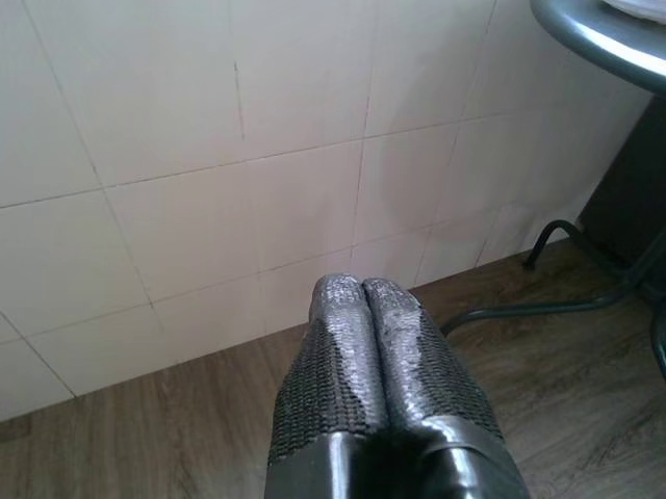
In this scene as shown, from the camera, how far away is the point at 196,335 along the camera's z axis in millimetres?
821

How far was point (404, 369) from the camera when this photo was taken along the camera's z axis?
0.063m

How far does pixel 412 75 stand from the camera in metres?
0.633

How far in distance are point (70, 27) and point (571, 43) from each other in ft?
1.607

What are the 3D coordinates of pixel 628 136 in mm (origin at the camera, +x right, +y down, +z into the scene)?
(678, -268, 983)

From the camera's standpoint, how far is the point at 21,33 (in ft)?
1.343

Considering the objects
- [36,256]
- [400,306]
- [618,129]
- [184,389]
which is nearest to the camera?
[400,306]

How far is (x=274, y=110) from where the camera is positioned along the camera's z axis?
57.5cm

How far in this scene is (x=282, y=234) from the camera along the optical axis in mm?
736

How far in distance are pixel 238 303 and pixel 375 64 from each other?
0.487 meters

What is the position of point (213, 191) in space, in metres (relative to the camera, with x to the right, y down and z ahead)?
(-0.182, -0.086, 0.619)

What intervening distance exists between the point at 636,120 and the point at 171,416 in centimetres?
117.0

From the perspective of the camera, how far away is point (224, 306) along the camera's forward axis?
2.624ft

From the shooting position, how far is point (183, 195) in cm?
60.4

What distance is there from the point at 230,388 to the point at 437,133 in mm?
618

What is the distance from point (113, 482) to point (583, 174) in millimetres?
1165

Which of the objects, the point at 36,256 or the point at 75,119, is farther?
the point at 36,256

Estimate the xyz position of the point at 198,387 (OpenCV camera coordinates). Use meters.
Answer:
(-0.274, 0.267, 0.824)

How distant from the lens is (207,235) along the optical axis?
66.9 centimetres

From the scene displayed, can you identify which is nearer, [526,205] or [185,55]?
[185,55]

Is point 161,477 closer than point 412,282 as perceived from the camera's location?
Yes

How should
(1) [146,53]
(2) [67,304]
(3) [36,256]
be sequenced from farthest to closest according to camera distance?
(2) [67,304]
(3) [36,256]
(1) [146,53]

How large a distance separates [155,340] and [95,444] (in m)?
0.200
